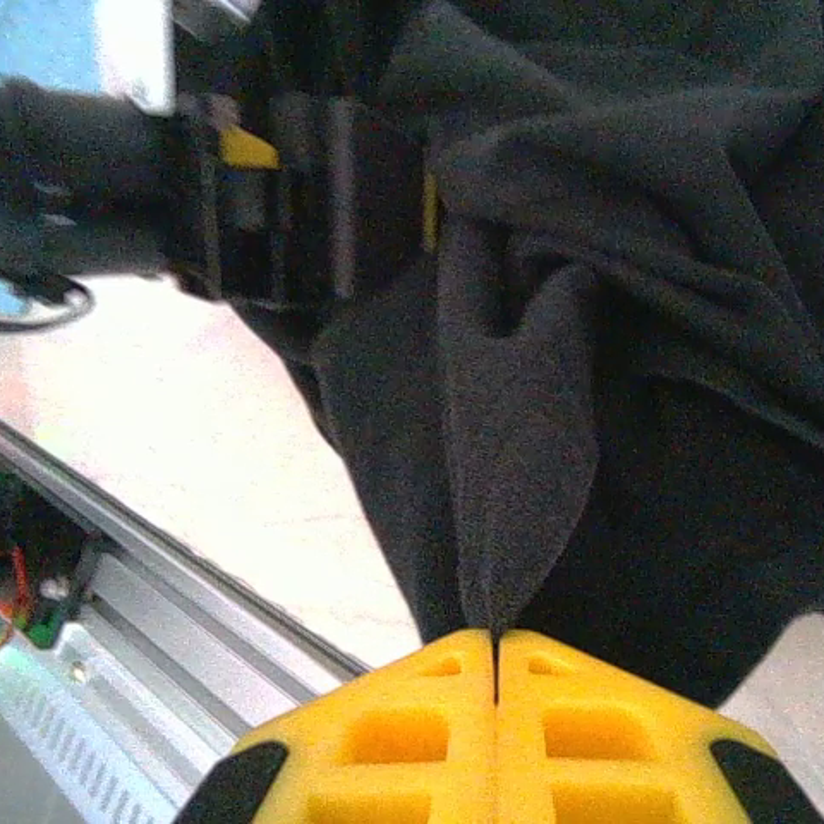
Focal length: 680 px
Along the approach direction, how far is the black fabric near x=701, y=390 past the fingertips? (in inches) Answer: 3.9 in
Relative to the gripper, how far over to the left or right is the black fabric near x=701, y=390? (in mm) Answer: 56 mm to the right
